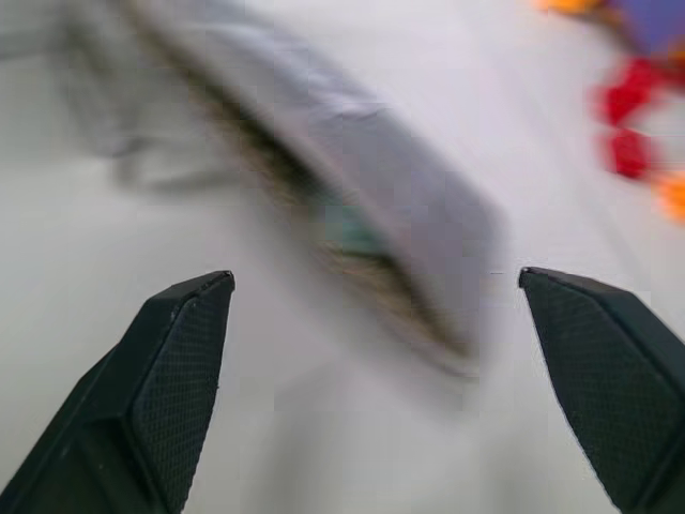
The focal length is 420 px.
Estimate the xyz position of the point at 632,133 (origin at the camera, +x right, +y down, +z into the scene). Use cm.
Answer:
(21.2, -8.8, 30.0)

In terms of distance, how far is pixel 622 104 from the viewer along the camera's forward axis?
305mm

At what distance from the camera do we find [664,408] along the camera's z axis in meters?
0.059

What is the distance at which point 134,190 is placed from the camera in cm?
17.1

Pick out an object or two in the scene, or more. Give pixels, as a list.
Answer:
- highlighter (345, 226)

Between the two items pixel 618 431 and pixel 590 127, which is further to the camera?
pixel 590 127

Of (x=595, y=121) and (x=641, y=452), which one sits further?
(x=595, y=121)

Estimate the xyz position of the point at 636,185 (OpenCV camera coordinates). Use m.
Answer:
(0.211, -0.050, 0.294)

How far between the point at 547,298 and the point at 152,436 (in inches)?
3.13

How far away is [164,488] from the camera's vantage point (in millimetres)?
64

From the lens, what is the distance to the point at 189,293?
7.8 centimetres

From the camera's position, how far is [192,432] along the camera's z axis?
7.4 centimetres

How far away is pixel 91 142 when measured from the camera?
17.4 centimetres

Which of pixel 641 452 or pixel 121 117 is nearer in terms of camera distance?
pixel 641 452

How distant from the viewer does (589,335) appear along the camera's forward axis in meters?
0.075

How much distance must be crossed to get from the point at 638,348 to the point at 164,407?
0.238 ft

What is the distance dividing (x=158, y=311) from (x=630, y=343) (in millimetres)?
76
